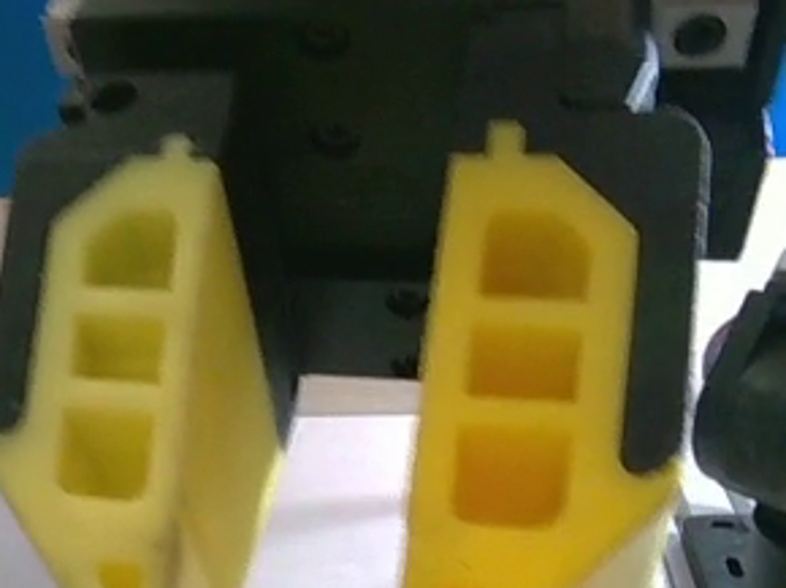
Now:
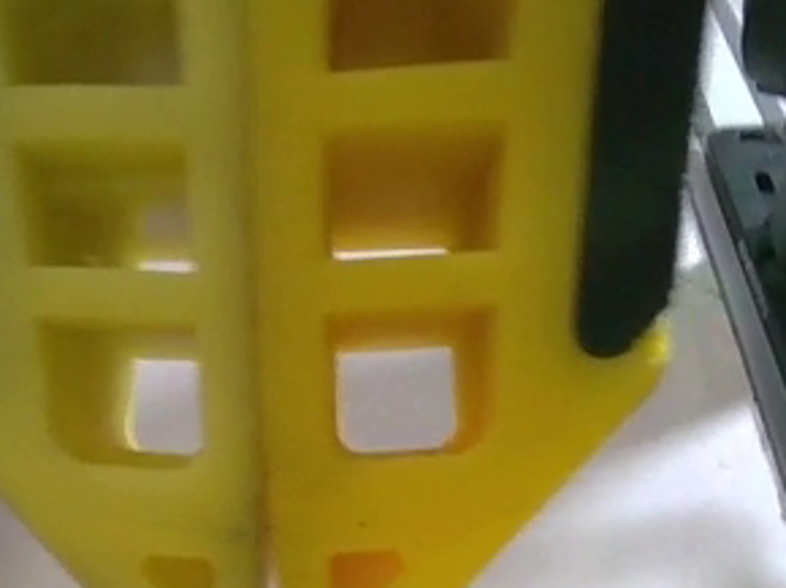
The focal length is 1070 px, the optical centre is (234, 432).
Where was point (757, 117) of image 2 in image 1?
[727, 506]
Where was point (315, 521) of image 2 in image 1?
moved
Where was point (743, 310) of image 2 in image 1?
out of view
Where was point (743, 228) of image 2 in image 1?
out of view
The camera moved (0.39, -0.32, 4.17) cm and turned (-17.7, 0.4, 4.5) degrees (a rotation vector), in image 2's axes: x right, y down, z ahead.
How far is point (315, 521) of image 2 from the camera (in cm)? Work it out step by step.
Match in image 1: it moved, so can't triangulate
Depth ≈ 7.1 cm
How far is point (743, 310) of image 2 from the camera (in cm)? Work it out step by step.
Match in image 1: out of view, so can't triangulate
Depth ≈ 38.3 cm
